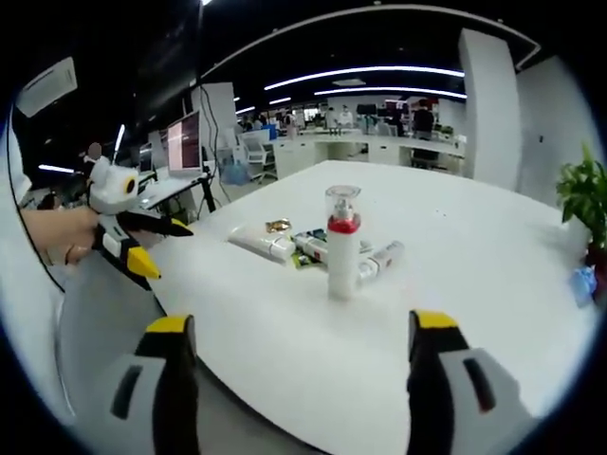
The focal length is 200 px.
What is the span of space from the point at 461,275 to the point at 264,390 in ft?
1.214

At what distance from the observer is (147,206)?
1.531ft

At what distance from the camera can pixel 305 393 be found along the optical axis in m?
0.163

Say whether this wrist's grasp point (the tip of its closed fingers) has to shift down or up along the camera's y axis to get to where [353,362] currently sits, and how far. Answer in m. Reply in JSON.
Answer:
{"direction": "down", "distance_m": 0.109}

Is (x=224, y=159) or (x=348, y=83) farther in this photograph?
(x=348, y=83)

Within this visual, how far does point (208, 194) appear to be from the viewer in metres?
0.816

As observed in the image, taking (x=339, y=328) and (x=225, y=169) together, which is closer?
(x=339, y=328)

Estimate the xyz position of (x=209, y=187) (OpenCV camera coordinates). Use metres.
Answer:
(-0.413, -0.174, 0.809)

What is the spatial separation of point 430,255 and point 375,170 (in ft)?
2.297

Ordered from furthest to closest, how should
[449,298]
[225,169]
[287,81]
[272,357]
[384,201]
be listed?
1. [287,81]
2. [225,169]
3. [384,201]
4. [449,298]
5. [272,357]

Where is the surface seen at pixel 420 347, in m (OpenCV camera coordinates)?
(0.051, 0.052, 0.062)

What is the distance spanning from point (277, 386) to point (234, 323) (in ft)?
0.395

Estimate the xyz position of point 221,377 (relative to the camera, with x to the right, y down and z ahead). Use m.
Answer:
(-0.100, 0.190, 0.180)

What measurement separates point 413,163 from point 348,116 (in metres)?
3.245

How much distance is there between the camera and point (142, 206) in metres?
0.474

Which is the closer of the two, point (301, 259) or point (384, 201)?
point (301, 259)

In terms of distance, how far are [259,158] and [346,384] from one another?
3600mm

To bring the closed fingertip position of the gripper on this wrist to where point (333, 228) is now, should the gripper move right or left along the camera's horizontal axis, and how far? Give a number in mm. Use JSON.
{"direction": "right", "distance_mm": 27}

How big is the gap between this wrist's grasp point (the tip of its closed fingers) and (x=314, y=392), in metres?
0.136

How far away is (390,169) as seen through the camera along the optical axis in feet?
3.083

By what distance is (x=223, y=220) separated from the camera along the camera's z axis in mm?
594

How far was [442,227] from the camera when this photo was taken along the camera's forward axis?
416 millimetres

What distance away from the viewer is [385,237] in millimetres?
417

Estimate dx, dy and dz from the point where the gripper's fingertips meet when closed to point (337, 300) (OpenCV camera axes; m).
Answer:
(0.043, 0.058, 0.160)

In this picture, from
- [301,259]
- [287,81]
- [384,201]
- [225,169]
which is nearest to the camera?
[301,259]

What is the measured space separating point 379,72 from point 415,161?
11.197 ft

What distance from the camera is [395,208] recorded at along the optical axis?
1.771 feet
